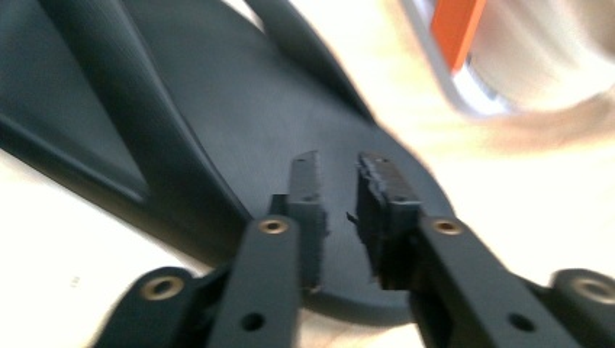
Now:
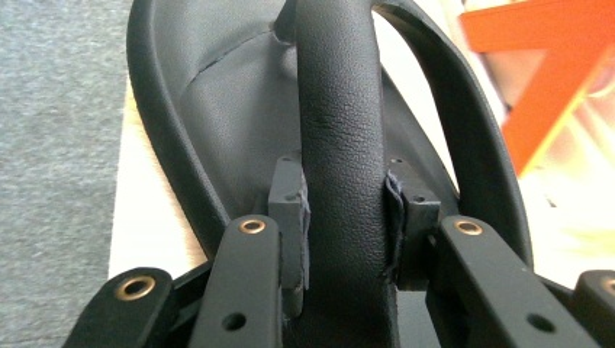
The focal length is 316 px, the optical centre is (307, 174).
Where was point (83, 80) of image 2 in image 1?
hidden
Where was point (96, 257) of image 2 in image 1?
hidden
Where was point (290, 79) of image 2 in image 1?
out of view
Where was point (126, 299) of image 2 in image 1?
on the gripper
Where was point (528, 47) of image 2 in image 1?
out of view
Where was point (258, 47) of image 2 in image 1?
out of view
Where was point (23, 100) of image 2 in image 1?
out of view
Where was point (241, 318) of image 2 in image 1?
on the gripper
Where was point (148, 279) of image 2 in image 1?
on the gripper
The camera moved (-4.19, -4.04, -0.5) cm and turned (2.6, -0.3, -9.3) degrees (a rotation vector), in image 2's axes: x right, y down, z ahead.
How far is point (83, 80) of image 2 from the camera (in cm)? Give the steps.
Same point in image 1: hidden, so can't triangulate
Estimated depth ≈ 81.2 cm
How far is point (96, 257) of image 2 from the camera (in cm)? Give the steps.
Same point in image 1: hidden, so can't triangulate
Estimated depth ≈ 69.4 cm
